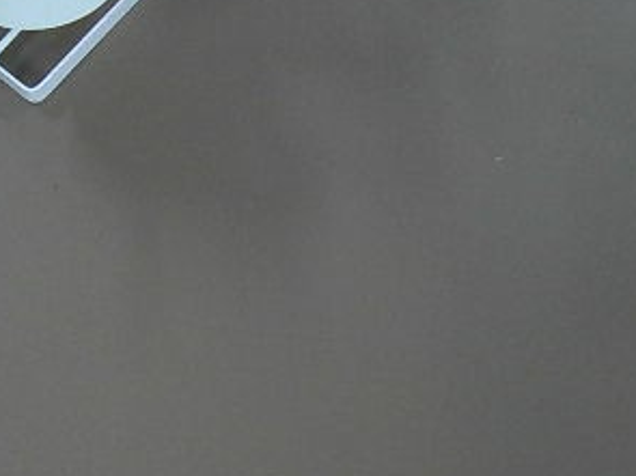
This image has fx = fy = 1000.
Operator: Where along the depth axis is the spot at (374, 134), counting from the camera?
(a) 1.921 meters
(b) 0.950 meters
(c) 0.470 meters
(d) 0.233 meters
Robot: c
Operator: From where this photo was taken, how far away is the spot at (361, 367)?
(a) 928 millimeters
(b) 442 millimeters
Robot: b
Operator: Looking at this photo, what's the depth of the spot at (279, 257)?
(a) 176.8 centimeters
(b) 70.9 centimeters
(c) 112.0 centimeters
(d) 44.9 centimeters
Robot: d
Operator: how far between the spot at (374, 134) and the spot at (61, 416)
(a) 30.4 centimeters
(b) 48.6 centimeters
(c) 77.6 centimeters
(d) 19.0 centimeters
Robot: d
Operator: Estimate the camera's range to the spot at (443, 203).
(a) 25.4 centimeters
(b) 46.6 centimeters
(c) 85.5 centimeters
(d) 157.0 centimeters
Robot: b
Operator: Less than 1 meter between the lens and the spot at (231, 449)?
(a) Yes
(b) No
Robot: a
